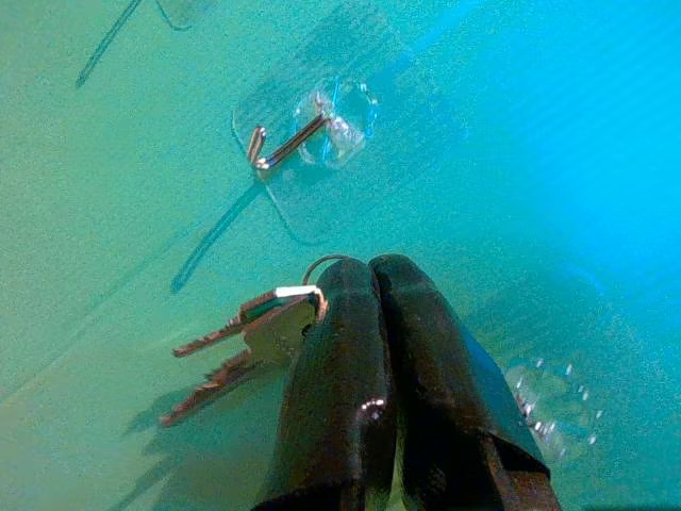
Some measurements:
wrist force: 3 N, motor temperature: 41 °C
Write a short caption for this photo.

Robot gripper near a clear wall hook

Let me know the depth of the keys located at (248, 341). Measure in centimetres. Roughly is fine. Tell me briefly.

It's 12 centimeters away.

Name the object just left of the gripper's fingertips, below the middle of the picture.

A bunch of keys

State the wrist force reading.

The wrist force reading is 3 N.

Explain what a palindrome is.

A palindrome is a word or phrase that reads the same forwards and backwards.

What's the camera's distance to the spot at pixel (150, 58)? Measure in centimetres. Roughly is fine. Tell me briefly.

I'd say 16 centimeters.

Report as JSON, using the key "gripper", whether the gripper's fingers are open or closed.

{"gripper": "closed"}

